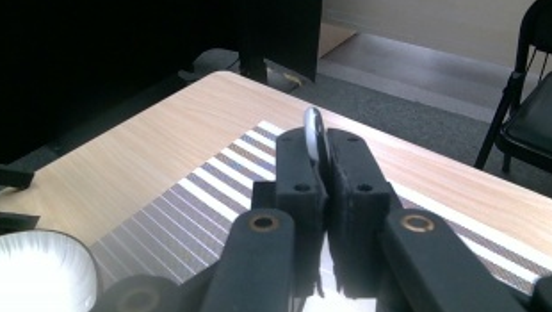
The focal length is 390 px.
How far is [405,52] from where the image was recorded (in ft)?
6.604

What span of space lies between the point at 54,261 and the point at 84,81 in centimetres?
116.3

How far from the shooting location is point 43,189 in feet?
1.537

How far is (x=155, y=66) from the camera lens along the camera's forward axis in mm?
1558

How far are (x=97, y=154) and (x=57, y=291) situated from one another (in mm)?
209

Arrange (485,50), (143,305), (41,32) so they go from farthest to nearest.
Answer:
(485,50) → (41,32) → (143,305)

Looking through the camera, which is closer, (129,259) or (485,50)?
(129,259)

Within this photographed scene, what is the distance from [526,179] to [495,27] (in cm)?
54.0

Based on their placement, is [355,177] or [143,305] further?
[355,177]

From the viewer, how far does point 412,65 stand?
1.911m

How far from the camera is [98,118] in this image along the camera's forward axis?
1.463 m

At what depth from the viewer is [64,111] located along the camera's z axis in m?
1.352

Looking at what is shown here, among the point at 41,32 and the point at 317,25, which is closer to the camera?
the point at 41,32

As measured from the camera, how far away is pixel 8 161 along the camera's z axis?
4.150 feet

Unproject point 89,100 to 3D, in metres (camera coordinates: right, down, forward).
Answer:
(-0.680, -0.203, 1.414)

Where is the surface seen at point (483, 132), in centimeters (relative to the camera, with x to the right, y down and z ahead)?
(80.6, -9.0, 148.2)

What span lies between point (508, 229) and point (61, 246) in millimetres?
421

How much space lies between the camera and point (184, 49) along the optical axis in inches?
63.59

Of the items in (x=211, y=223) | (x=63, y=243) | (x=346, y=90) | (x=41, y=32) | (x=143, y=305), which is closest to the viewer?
(x=143, y=305)

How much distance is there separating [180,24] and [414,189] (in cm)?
137.3

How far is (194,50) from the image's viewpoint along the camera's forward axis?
1.660m

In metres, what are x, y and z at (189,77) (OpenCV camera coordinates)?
(-0.393, -0.358, 1.753)

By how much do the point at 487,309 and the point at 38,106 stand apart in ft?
4.835
